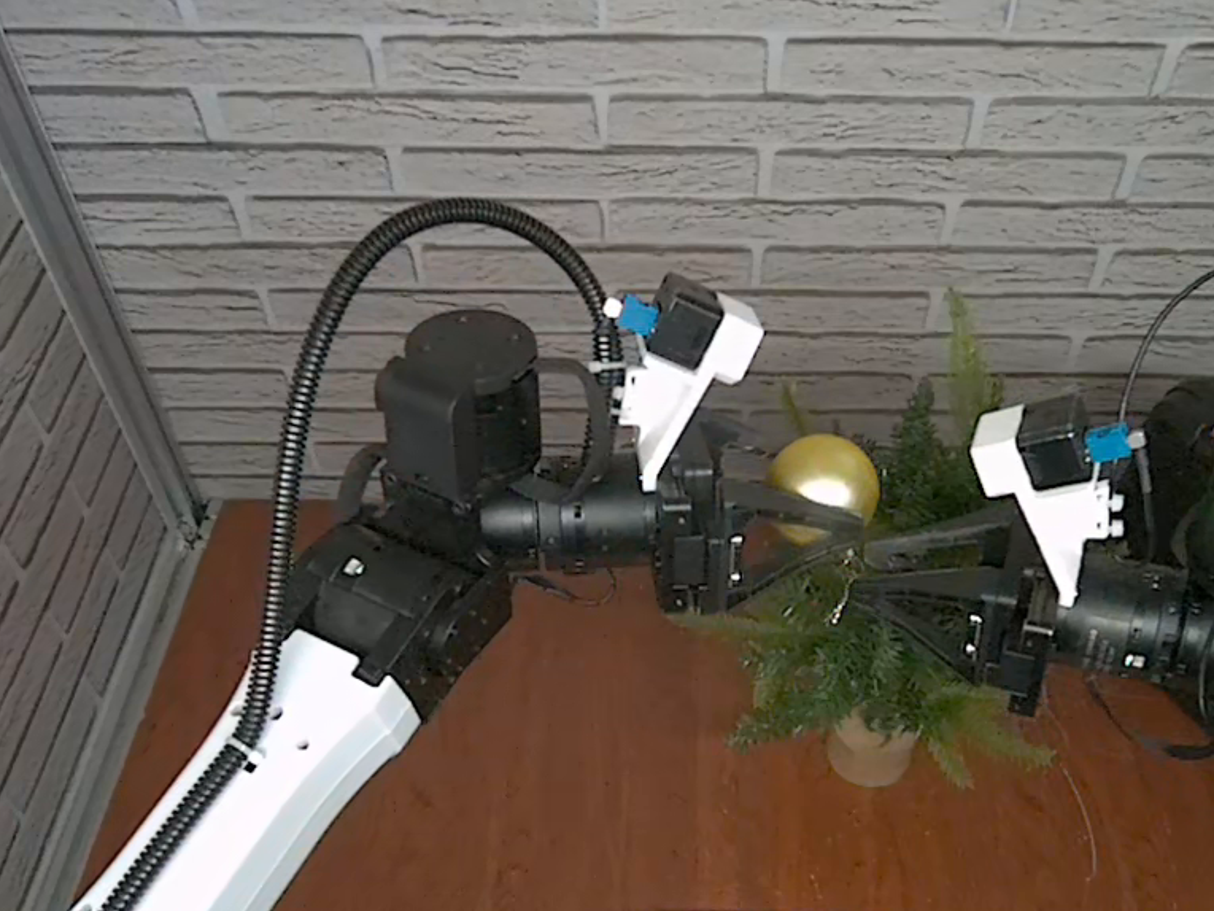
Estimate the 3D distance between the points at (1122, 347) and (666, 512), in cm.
76.3
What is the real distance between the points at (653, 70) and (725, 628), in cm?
44.4
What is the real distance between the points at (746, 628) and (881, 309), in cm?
38.6
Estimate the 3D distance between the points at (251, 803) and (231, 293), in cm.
76.6
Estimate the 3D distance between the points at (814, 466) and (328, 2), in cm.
59.4
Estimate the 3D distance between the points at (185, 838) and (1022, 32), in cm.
83.6
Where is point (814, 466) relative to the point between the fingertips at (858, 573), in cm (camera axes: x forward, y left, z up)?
-2.3, 2.6, 5.2
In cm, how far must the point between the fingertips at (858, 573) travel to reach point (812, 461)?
6.5
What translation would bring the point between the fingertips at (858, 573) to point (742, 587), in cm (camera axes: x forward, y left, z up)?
-4.9, 6.3, -0.9
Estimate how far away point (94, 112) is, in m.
0.932
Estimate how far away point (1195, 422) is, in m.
0.907
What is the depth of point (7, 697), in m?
0.950
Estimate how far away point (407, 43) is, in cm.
89.3
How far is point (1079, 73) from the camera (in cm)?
91.9
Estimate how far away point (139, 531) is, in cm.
119.7
